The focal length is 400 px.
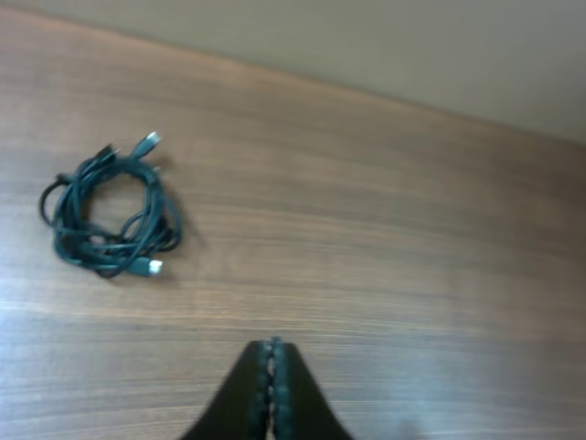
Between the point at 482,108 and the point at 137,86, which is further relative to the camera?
the point at 482,108

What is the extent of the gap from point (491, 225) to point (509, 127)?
0.229 m

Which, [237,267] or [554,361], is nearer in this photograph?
[237,267]

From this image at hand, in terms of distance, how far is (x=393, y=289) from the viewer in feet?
1.793

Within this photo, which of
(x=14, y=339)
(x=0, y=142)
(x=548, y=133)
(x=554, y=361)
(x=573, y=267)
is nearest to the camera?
(x=14, y=339)

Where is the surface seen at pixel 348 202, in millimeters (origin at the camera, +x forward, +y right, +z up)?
(568, 78, 25)

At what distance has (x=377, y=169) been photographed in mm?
609

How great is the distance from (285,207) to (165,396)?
26.5 cm

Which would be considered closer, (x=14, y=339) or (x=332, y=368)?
(x=14, y=339)

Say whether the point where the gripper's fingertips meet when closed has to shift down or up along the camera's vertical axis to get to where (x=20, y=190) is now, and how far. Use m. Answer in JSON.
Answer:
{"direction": "up", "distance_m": 0.067}

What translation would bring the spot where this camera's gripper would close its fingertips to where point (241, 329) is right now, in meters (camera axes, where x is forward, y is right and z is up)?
(0.358, -0.055, -0.092)

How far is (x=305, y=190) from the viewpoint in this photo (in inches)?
21.65

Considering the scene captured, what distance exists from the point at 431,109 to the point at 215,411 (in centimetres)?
72.4

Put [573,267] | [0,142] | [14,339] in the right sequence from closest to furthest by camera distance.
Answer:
[14,339], [0,142], [573,267]

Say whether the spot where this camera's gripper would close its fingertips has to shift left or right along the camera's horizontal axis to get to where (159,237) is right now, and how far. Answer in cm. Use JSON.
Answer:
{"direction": "left", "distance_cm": 13.4}

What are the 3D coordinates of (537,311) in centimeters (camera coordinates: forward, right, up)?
(62.8, 38.2, -14.2)

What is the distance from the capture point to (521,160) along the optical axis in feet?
2.435

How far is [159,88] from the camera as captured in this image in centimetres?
52.1

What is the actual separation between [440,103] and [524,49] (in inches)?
5.72

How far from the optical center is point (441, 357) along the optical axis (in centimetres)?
53.8

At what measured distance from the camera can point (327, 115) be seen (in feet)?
2.002

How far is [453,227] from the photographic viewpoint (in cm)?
62.5

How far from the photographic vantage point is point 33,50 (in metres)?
0.475

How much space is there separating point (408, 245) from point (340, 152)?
0.169m

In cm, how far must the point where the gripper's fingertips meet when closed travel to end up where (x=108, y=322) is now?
37.0

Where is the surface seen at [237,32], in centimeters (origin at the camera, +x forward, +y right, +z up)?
(54.0, -7.7, 25.8)

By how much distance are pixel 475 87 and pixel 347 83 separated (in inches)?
8.42
